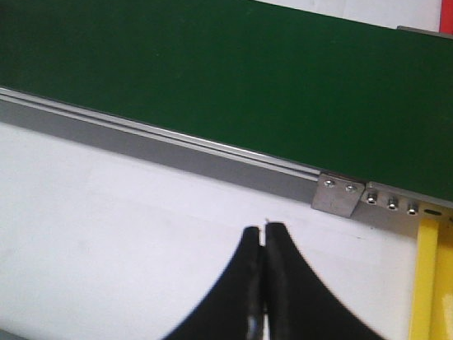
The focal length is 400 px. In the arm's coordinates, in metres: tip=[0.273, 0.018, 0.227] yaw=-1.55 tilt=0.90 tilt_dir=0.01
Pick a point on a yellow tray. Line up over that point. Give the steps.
Yellow tray: pixel (445, 286)
Going straight down, the gripper lands at: (267, 328)
Error right in the image ~ 0.139 m
Error up in the image ~ 0.037 m
Image right, in the arm's axes = (cos(yaw), sin(yaw)) = (cos(-1.55), sin(-1.55)) = (0.021, -1.000)
Image up, in the arm's axes = (-sin(yaw), cos(yaw)) = (1.000, 0.021)
Move = error right * image right + error up * image up = 0.139 * (0.021, -1.000) + 0.037 * (1.000, 0.021) = (0.040, -0.138) m
Target = tip + move = (0.273, 0.018) + (0.040, -0.138) = (0.313, -0.120) m
Distance to move = sqrt(0.040**2 + (-0.138)**2) = 0.144 m
Lined up to begin with (within 0.02 m)? 0.144 >= 0.02, so no
